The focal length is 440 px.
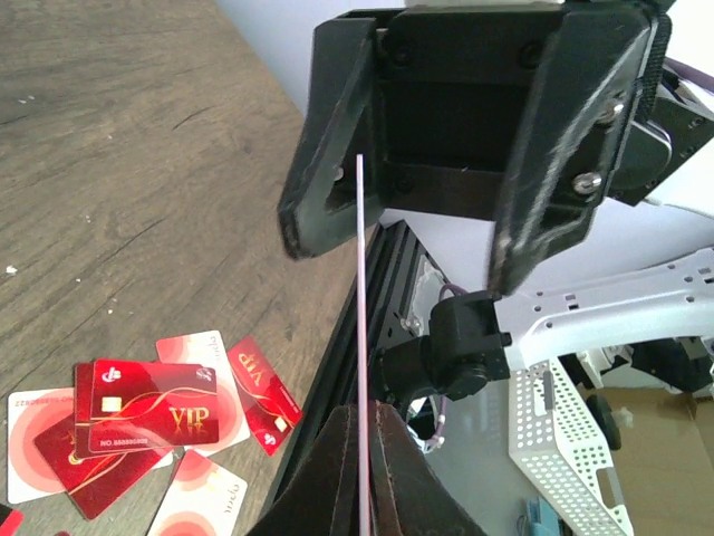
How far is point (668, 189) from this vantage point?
24.4 centimetres

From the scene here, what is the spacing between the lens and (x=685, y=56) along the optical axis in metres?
0.519

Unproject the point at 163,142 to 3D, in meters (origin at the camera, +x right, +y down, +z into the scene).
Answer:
(-0.175, -0.114, 0.384)

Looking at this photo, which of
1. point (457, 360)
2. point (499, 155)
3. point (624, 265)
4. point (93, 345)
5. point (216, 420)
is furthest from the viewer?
point (624, 265)

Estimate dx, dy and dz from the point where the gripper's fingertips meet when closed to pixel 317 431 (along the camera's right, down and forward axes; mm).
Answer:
(-40, 106, 290)

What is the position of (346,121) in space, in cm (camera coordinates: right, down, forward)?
(-0.4, -4.0, 11.5)

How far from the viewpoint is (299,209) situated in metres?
0.098

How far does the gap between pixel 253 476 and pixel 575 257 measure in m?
0.579

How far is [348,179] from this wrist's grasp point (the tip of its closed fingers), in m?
0.084

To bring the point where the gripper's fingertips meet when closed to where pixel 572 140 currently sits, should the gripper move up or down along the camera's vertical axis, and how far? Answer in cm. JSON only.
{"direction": "up", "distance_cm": 6.4}

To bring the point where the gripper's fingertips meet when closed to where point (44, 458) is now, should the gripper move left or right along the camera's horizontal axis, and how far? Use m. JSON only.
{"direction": "left", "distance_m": 0.166}

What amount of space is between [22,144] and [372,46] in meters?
0.276

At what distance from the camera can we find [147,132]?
0.373 meters

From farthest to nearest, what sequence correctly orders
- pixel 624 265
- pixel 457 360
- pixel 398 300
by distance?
pixel 624 265
pixel 398 300
pixel 457 360

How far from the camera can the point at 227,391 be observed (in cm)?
32.9

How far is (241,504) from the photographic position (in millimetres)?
301

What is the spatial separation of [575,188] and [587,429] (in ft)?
2.955

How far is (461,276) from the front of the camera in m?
0.776

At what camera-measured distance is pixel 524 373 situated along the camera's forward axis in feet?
2.505

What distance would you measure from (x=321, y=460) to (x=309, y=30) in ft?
2.106

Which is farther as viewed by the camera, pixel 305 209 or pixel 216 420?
pixel 216 420

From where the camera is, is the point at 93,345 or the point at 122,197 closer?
the point at 93,345

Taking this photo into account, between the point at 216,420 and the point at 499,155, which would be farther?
the point at 216,420

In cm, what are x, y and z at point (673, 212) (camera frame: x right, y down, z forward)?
(44.3, -8.4, 61.4)

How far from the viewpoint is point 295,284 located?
17.63 inches

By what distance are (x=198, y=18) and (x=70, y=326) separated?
410mm

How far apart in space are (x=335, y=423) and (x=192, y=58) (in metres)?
0.495
